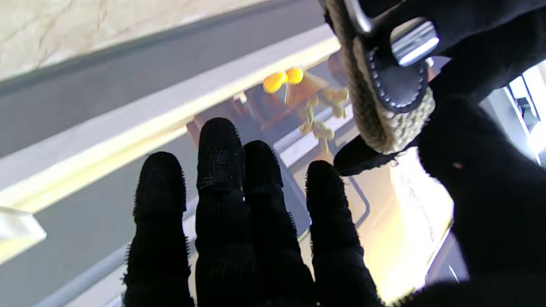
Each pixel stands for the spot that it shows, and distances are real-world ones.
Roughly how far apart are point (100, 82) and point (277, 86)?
0.268 meters

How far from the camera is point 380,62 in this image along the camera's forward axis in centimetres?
9.4

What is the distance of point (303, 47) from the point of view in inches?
21.01

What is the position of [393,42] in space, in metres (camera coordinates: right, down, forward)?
(0.041, -0.037, 0.089)

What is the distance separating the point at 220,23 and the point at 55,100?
274 millimetres

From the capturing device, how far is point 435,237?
61.5 centimetres

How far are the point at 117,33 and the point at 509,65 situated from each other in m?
0.409

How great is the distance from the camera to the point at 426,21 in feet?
0.286

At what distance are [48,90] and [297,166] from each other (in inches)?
14.09

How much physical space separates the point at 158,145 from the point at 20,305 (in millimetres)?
221

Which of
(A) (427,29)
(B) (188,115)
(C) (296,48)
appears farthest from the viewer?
(C) (296,48)

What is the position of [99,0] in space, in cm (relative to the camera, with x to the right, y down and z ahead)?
(-18.0, -15.9, 27.9)

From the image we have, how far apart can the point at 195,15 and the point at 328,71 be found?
0.267 metres

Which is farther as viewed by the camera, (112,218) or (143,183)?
(112,218)

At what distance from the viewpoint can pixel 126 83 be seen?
1.219 ft

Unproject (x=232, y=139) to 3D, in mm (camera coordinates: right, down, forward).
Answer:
(-16, -5, 106)

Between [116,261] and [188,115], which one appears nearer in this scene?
[116,261]

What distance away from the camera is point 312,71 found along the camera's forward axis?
20.58 inches

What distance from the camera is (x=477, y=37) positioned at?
123 millimetres

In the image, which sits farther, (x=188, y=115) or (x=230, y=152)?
(x=188, y=115)

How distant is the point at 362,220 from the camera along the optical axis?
20.75 inches

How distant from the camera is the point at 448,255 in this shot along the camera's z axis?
2.040 ft

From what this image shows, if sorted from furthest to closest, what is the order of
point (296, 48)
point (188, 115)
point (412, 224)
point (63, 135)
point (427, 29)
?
point (412, 224)
point (296, 48)
point (188, 115)
point (63, 135)
point (427, 29)
